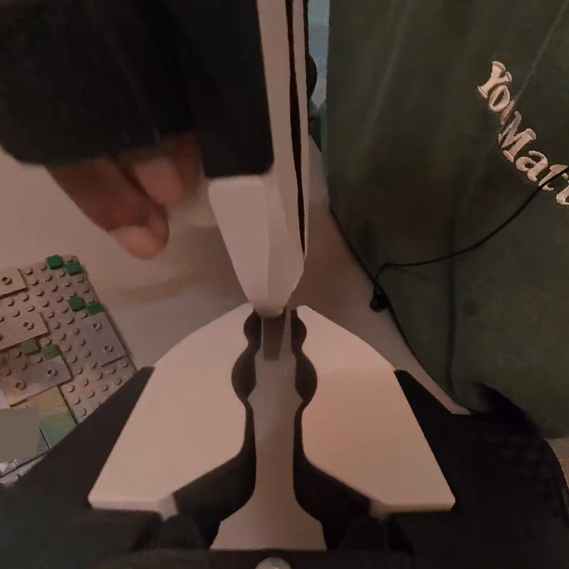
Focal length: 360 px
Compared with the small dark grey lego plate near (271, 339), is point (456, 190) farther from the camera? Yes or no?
yes
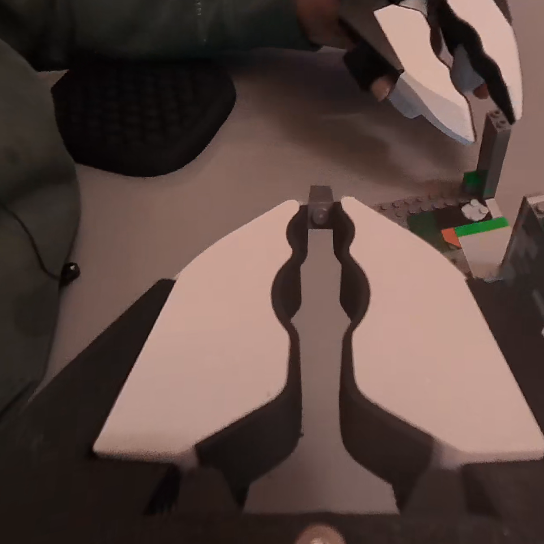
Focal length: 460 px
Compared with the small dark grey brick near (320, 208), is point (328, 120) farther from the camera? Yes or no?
yes
